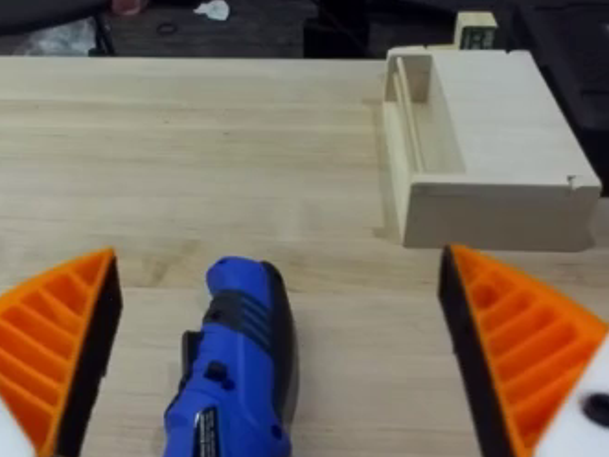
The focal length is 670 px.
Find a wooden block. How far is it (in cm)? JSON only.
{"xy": [494, 181], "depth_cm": 39.9}
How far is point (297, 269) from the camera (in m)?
0.418
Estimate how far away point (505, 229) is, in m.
0.419
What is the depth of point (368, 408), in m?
0.338
